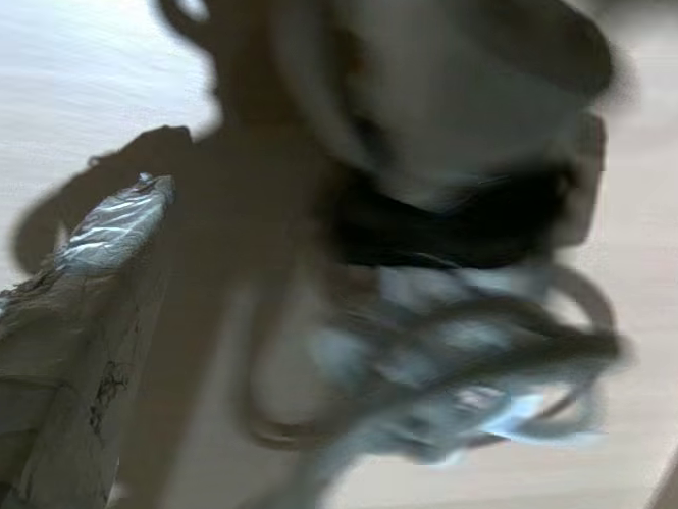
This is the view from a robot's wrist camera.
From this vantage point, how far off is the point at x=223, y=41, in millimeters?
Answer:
171
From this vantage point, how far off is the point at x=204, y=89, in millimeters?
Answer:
177
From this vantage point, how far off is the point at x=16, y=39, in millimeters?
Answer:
166
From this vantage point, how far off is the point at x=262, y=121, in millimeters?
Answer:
178
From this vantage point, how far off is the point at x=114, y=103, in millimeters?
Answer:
177
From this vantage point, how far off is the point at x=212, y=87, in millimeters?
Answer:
177
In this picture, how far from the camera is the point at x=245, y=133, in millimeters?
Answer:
180
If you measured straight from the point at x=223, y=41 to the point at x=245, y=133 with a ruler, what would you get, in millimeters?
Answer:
24
